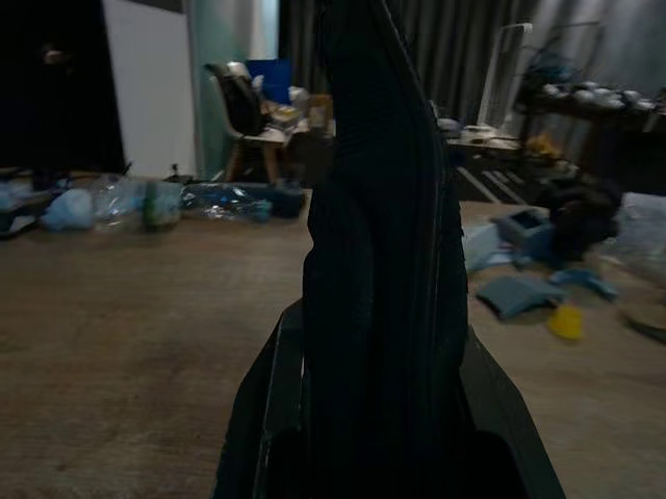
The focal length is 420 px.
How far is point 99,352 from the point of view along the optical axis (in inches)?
12.46

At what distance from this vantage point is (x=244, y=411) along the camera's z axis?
0.219ft

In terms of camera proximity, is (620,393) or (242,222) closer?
(620,393)

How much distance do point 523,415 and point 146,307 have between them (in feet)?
1.201

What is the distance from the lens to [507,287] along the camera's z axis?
43.3cm

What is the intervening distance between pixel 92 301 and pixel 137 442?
17.2cm

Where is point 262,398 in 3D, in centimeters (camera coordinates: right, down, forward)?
(-1.2, 2.5, 6.8)

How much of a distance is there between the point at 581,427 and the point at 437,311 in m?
0.289

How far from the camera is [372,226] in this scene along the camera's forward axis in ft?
0.231

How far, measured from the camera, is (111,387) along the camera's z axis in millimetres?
286

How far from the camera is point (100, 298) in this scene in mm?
381

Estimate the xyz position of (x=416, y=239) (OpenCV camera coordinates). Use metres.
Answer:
(0.013, -0.001, 0.067)

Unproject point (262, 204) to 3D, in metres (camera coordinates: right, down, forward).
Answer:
(-0.095, -0.052, 0.565)

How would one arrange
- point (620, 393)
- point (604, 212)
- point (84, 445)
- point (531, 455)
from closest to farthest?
point (531, 455) < point (84, 445) < point (620, 393) < point (604, 212)

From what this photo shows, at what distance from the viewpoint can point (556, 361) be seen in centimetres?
35.2

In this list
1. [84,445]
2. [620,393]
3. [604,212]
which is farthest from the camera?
[604,212]

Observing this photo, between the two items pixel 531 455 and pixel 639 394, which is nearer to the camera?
pixel 531 455

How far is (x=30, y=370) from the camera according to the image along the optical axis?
0.966ft

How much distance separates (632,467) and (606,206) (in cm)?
30.3

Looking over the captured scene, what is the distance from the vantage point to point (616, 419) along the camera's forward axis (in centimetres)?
29.7

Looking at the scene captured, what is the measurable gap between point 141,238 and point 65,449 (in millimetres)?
297

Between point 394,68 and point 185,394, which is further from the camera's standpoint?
point 185,394

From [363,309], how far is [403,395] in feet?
0.046
